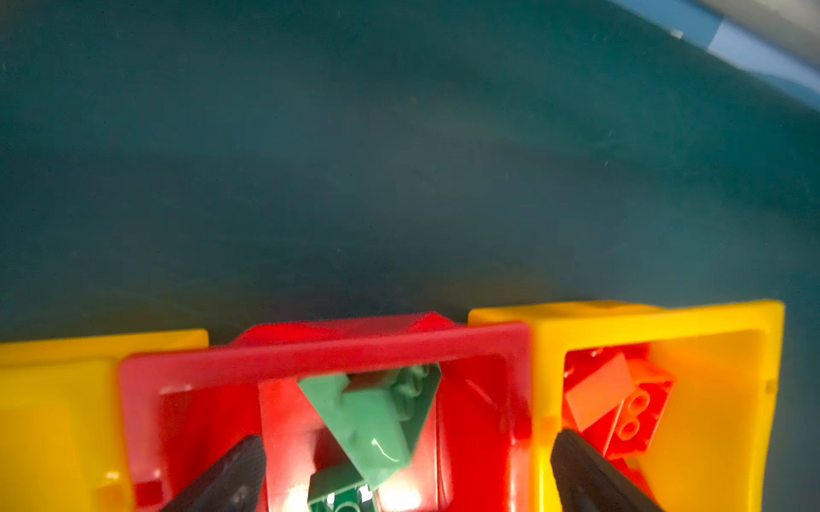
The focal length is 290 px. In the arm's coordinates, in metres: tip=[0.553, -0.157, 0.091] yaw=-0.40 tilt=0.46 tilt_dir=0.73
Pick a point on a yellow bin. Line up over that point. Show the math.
Yellow bin: at (716, 345)
Where the gripper would land: (376, 356)
Error right in the image: about 0.148 m
Error up in the image: about 0.016 m
Image right, in the arm's axes = (cos(yaw), sin(yaw)) = (cos(-0.40), sin(-0.40)) = (0.921, -0.389)
Image up, in the arm's axes = (-sin(yaw), cos(yaw)) = (0.389, 0.921)
Move = error right * image right + error up * image up = 0.148 * (0.921, -0.389) + 0.016 * (0.389, 0.921) = (0.143, -0.043) m
New position = tip + move = (0.553, -0.157) + (0.143, -0.043) = (0.696, -0.200) m
Distance to move = sqrt(0.143^2 + (-0.043)^2) = 0.149 m
Lined up before moving (within 0.02 m)? 0.149 >= 0.02, so no
